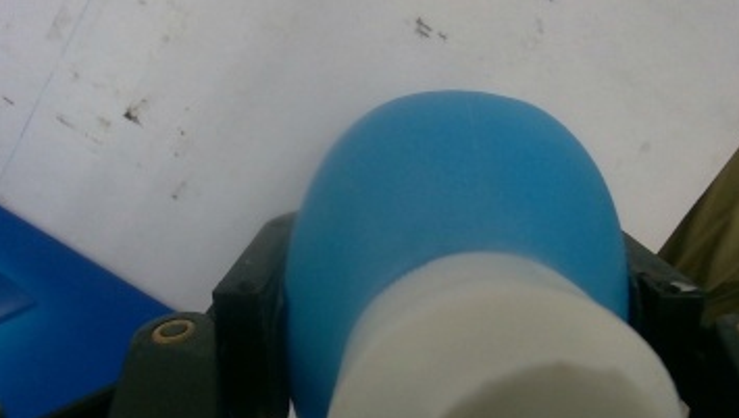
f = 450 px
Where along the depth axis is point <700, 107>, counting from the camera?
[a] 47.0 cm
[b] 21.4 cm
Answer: b
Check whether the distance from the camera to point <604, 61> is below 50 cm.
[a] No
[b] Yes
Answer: b
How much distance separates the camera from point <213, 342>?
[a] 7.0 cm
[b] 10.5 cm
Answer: a
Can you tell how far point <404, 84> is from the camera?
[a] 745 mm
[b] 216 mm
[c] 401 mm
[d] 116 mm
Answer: b
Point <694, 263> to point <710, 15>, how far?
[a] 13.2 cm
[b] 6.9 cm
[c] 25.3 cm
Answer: c
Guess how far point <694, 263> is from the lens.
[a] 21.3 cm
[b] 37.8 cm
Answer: b
